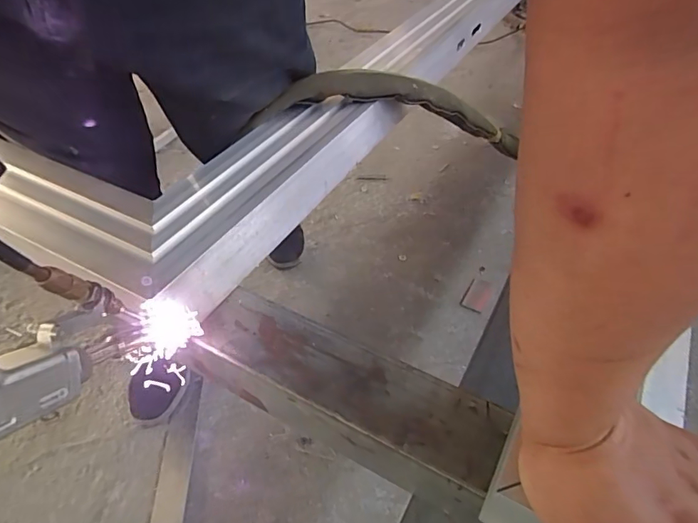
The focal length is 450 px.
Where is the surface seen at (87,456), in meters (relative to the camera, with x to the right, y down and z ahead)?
(-0.449, 0.339, 0.805)

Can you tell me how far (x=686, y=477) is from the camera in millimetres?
247

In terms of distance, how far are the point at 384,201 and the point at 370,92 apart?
0.662 m

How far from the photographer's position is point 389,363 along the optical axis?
42.4 cm

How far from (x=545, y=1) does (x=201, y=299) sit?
1.291ft

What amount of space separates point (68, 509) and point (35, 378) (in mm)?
648

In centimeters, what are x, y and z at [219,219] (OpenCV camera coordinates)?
(-13.0, -4.2, 47.3)

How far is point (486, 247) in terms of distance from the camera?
1.117m

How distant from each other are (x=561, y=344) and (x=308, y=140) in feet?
1.471

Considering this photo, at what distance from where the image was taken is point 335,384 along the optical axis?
412mm

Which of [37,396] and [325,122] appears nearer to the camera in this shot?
[37,396]

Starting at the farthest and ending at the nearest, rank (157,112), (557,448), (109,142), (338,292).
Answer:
(338,292), (157,112), (109,142), (557,448)

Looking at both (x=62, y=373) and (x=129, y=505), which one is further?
(x=129, y=505)

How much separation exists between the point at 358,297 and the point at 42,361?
0.790 meters

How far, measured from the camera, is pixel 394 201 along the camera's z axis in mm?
1267

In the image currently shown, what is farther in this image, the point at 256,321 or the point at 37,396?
the point at 256,321

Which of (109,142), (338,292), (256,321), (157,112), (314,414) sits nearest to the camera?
(314,414)

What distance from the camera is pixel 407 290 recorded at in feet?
3.420

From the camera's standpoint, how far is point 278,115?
60.5 centimetres

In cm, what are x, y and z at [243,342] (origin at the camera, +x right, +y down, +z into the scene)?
(-10.1, 7.9, 44.6)

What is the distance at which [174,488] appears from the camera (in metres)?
0.756

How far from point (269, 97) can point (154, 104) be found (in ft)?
0.585

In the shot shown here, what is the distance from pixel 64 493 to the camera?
765 millimetres
